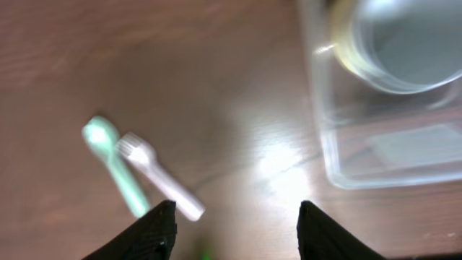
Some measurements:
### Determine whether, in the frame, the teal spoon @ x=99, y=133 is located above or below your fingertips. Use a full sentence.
The teal spoon @ x=99, y=133 appears above the fingertips in the frame.

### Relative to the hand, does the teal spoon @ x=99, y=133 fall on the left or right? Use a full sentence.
Compared with the jaws, the teal spoon @ x=99, y=133 is off to the left.

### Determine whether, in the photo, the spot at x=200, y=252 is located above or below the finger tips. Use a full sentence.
The spot at x=200, y=252 appears below the finger tips in the photo.

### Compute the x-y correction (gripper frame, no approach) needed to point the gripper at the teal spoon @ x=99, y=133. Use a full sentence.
To center the teal spoon @ x=99, y=133 on the tool axis, the gripper moves 18.3 cm to the left and 7.4 cm down.

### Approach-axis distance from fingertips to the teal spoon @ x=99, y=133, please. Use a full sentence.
The gripper's remaining advance to be level with the teal spoon @ x=99, y=133 is 21.6 cm.

